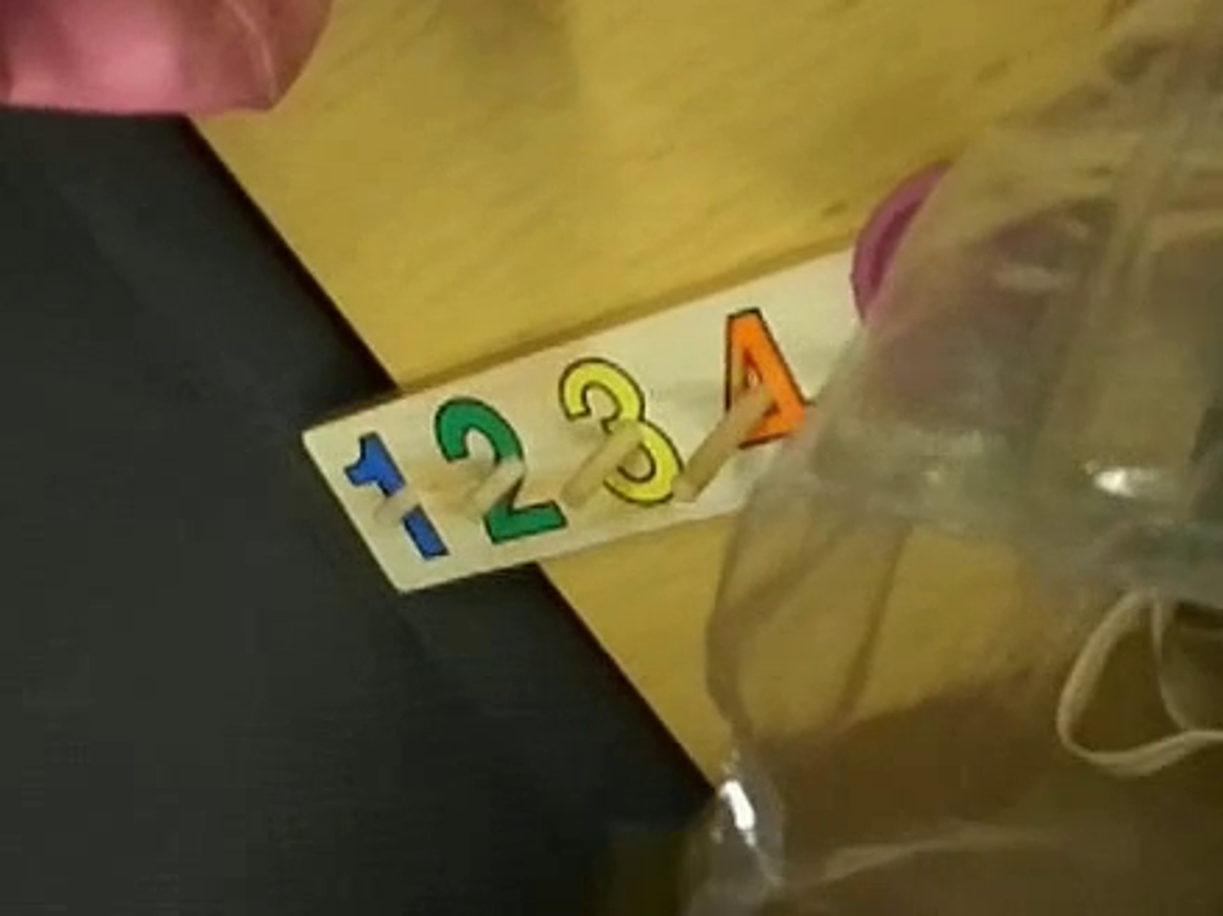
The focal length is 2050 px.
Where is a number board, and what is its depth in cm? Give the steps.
Position in the image: (582, 425)
Opposite edges: (570, 340), (634, 536)
Size in pixels = sqrt((634 - 570)^2 + (536 - 340)^2) = 206 px
Physical size: about 5.3 cm
Depth = focal length * physical size / size in pixels = 2050 * 5.3 / 206 = 52.7 cm
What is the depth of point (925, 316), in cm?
17.9
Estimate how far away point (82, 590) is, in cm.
50.8
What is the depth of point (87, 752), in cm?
50.2
